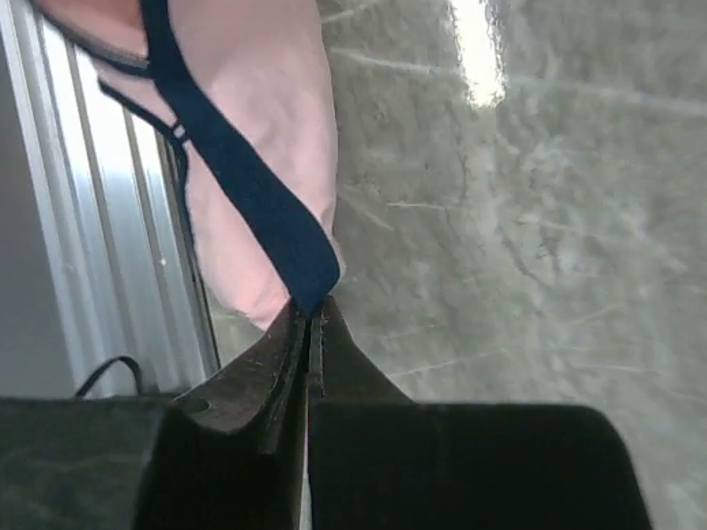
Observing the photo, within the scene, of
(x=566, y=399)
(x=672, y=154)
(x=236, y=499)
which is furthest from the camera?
(x=566, y=399)

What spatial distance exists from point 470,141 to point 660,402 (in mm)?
175

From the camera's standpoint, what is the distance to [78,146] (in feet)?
1.057

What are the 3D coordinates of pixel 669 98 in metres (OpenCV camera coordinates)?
(0.165, -0.087, 0.280)

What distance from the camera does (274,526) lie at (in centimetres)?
6.9

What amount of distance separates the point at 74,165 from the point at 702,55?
36.0cm

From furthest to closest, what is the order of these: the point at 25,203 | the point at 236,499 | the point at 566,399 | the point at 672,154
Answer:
the point at 25,203
the point at 566,399
the point at 672,154
the point at 236,499

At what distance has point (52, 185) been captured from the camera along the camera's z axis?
32.6cm

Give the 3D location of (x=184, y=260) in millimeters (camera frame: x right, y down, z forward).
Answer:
(-103, -3, 323)

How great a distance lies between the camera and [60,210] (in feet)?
1.074

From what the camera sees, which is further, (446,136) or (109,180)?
(109,180)

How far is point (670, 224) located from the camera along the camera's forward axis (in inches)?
11.31

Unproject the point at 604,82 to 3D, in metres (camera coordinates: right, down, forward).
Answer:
(0.133, -0.097, 0.283)

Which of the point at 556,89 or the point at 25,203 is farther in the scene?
the point at 25,203

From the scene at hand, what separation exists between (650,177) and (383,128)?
0.473 feet

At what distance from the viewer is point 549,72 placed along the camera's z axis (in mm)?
286

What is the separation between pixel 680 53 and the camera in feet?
0.910

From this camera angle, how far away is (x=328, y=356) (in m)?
0.099

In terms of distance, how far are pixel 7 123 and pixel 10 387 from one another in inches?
6.77

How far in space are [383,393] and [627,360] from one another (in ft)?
0.856

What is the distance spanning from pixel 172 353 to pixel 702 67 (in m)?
0.336

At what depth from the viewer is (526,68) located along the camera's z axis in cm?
28.7
